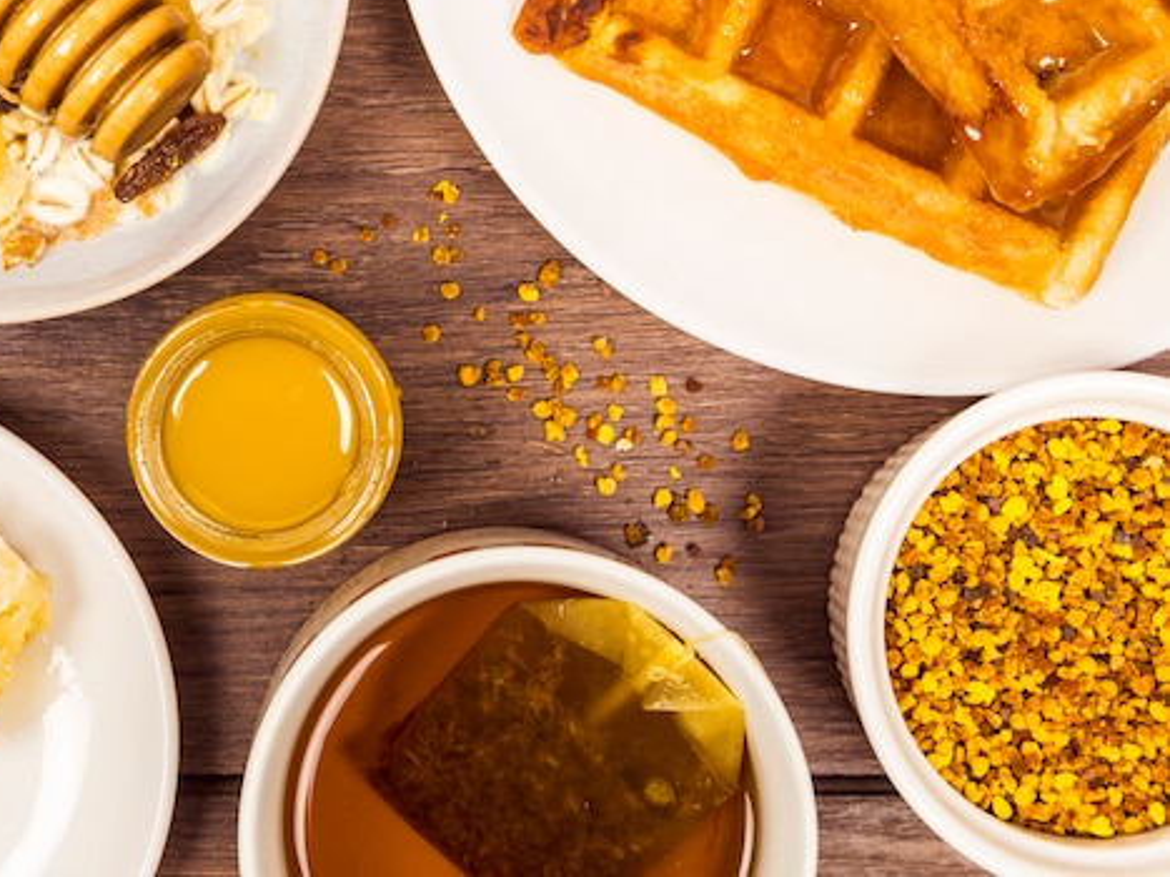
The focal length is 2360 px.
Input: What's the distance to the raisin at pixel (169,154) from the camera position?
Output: 37.3 centimeters
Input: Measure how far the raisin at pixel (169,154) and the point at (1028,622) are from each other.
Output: 16.1 centimeters
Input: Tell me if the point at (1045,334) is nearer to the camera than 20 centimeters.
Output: no
